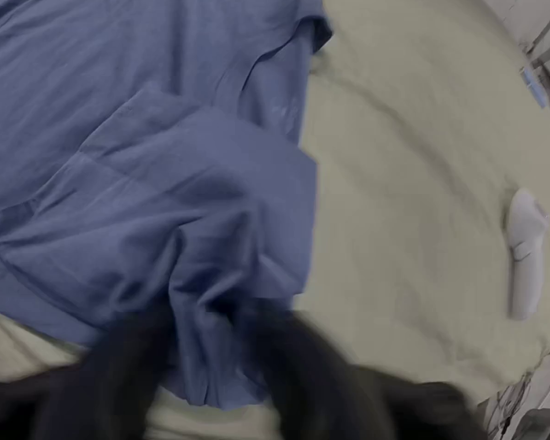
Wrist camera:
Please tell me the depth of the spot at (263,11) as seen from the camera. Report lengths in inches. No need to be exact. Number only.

8

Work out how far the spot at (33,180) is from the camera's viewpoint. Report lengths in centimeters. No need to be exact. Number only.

12

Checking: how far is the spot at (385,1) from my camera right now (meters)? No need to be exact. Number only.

0.25

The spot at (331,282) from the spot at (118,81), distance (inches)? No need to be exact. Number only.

8

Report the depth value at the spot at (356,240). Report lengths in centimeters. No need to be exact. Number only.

16

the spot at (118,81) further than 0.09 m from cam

yep

